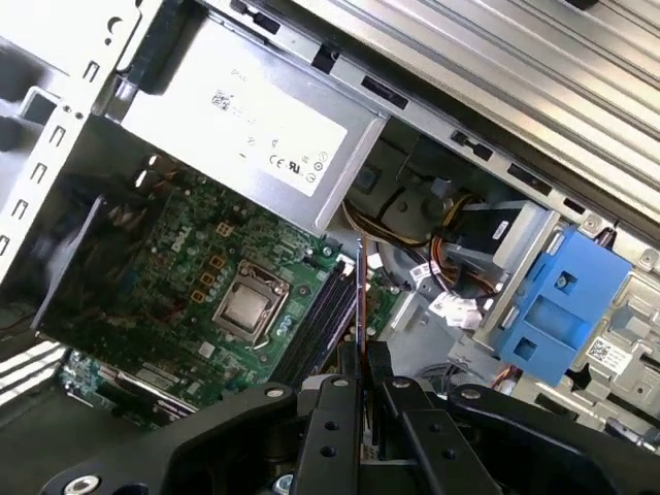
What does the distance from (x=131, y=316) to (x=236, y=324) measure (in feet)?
0.332

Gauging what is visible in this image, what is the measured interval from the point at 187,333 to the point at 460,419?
329 millimetres

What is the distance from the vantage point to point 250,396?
0.109m

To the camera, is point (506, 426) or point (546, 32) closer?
point (506, 426)

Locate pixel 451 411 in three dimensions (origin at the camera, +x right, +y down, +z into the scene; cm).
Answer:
(3.2, 4.3, 10.8)

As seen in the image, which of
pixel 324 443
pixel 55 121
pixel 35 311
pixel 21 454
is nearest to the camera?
pixel 324 443

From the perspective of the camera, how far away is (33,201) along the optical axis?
216 millimetres

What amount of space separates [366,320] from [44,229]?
261 millimetres

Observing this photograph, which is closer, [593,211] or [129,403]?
[593,211]

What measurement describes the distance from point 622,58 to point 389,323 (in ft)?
1.067

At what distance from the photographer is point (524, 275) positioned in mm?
234

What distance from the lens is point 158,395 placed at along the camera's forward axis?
0.318 meters

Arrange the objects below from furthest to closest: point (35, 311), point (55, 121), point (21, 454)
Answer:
point (21, 454) → point (35, 311) → point (55, 121)

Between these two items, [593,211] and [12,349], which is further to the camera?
[12,349]

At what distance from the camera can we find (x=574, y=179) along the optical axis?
21.9 centimetres

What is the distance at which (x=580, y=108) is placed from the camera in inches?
14.80

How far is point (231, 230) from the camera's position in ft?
1.229

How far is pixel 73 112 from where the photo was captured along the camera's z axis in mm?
212

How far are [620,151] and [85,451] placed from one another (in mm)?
549

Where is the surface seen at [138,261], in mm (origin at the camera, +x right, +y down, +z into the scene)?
(-179, 9, 379)

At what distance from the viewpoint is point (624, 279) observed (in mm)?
234

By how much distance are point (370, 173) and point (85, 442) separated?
0.345 meters

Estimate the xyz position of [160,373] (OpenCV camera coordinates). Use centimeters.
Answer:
(-14.1, 10.1, 33.5)
